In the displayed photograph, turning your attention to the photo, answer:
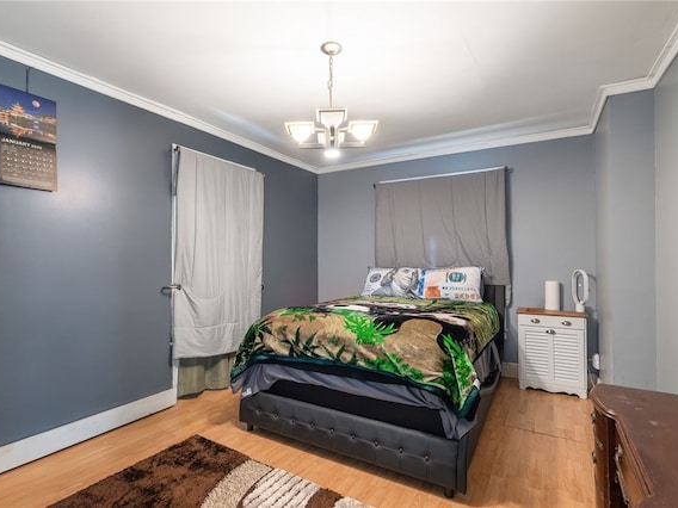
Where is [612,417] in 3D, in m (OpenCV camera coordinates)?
(0.83, 0.50, 1.06)

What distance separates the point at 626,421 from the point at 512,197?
10.2ft

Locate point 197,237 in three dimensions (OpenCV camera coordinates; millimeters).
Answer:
(-1259, -143, 3005)

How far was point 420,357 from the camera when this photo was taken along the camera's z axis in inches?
72.4

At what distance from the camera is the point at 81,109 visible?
2.32m

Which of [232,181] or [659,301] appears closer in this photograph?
[659,301]

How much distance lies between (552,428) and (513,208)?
84.6 inches

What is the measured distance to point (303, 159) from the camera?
4409mm

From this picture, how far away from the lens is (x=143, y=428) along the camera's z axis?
2.46 m

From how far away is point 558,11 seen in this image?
1.80 m

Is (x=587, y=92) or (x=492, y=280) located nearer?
(x=587, y=92)

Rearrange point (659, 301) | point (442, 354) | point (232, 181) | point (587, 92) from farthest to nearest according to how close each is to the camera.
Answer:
point (232, 181) > point (587, 92) > point (659, 301) > point (442, 354)

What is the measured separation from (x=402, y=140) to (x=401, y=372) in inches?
105

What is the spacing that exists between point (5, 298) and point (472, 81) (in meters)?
3.33

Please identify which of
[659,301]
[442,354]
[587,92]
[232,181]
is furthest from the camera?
[232,181]

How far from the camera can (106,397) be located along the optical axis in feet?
7.91

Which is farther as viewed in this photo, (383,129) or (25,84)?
(383,129)

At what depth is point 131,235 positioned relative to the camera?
260 centimetres

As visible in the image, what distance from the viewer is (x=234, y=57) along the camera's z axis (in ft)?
7.06

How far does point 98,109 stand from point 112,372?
75.4 inches

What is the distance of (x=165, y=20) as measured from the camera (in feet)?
5.92

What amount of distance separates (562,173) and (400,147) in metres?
1.66

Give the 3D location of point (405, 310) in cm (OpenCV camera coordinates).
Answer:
(50, 43, 265)
